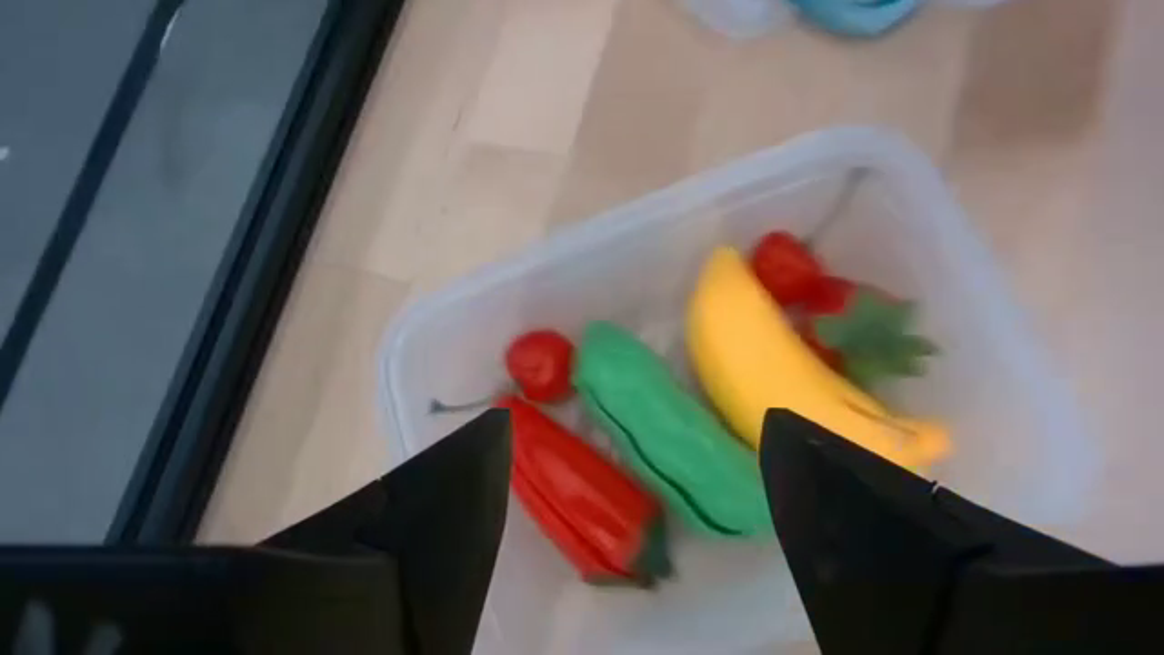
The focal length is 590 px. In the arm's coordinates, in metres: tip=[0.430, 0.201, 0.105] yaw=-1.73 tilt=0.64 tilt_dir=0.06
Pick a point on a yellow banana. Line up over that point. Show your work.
Yellow banana: pixel (761, 372)
Spot straight below the gripper: (662, 462)
Gap right in the picture ≈ 0.031 m
Gap up in the picture ≈ 0.026 m
Picture right, in the arm's axes = (cos(yaw), sin(yaw)) = (cos(-1.73), sin(-1.73)) = (-0.159, -0.987)
Picture up, in the arm's axes = (-sin(yaw), cos(yaw)) = (0.987, -0.159)
Move = gap right * picture right + gap up * picture up = 0.031 * (-0.159, -0.987) + 0.026 * (0.987, -0.159) = (0.021, -0.035) m
Target = tip + move = (0.430, 0.201) + (0.021, -0.035) = (0.451, 0.166) m
Distance to move = sqrt(0.021^2 + (-0.035)^2) = 0.041 m
Lined up before the move (within 0.02 m)? 0.041 >= 0.02, so no
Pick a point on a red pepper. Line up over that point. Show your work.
Red pepper: pixel (588, 503)
Spot straight below the gripper: (662, 462)
Gap right in the picture ≈ -0.023 m
Gap up in the picture ≈ -0.012 m
Picture right, in the arm's axes = (cos(yaw), sin(yaw)) = (cos(-1.73), sin(-1.73)) = (-0.159, -0.987)
Picture up, in the arm's axes = (-sin(yaw), cos(yaw)) = (0.987, -0.159)
Move = gap right * picture right + gap up * picture up = -0.023 * (-0.159, -0.987) + (-0.012) * (0.987, -0.159) = (-0.008, 0.025) m
Target = tip + move = (0.430, 0.201) + (-0.008, 0.025) = (0.422, 0.226) m
Distance to move = sqrt((-0.008)^2 + 0.025^2) = 0.026 m
Lined up before the move (within 0.02 m)? 0.026 >= 0.02, so no
